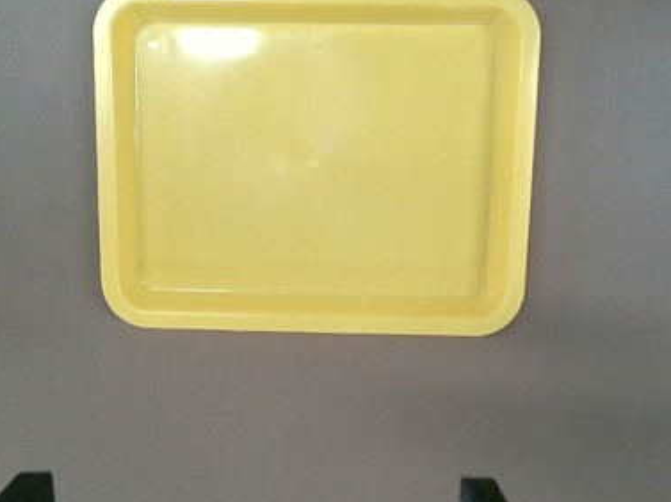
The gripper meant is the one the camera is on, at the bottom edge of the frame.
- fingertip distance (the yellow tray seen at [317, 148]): 16 inches
